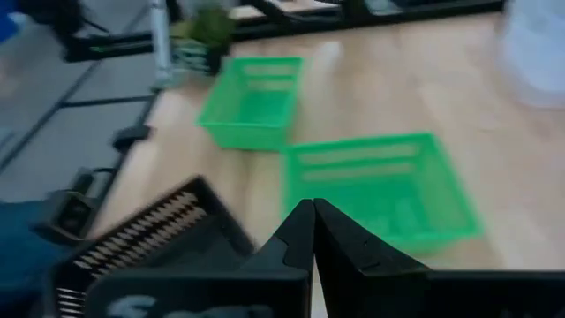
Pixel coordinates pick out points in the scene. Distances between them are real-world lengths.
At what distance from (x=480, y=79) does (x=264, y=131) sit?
0.327m

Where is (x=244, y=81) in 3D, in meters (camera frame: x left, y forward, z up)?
(0.062, 0.449, 0.125)

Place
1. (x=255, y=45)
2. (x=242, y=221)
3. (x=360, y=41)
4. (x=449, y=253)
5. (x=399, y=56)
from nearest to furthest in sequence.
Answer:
(x=449, y=253), (x=242, y=221), (x=399, y=56), (x=360, y=41), (x=255, y=45)

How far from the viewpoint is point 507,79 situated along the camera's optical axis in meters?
0.398

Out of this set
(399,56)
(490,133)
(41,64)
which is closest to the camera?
(490,133)

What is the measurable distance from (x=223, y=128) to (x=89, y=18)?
0.529m

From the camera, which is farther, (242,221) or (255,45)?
(255,45)

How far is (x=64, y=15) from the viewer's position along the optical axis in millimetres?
577

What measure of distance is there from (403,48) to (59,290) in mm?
557

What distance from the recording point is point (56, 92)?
7.622 ft

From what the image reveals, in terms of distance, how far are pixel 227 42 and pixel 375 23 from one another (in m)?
0.292

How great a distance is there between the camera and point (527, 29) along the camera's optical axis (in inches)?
13.73

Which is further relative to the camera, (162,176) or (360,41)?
(360,41)

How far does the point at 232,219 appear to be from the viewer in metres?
0.251

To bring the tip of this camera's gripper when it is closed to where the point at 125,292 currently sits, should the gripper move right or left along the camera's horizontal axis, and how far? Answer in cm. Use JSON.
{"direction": "left", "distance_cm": 3.0}

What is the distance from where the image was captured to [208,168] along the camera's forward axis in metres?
0.368

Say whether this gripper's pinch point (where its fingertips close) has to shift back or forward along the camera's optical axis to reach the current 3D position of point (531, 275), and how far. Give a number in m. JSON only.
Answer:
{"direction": "back", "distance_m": 0.074}

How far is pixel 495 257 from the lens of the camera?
0.249 metres

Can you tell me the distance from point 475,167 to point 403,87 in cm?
16.2

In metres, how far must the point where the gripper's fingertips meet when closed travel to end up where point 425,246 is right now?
0.182

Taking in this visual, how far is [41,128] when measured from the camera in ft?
6.377

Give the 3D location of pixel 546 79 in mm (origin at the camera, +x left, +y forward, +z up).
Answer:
(-314, 340, 99)

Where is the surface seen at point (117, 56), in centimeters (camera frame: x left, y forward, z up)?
(37.8, 64.9, 23.8)

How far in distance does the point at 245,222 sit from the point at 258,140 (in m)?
0.102

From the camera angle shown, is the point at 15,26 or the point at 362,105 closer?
the point at 362,105

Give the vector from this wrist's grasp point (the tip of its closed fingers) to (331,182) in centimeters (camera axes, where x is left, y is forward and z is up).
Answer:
(-4.3, 21.2, -0.5)

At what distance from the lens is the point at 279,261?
0.061 m
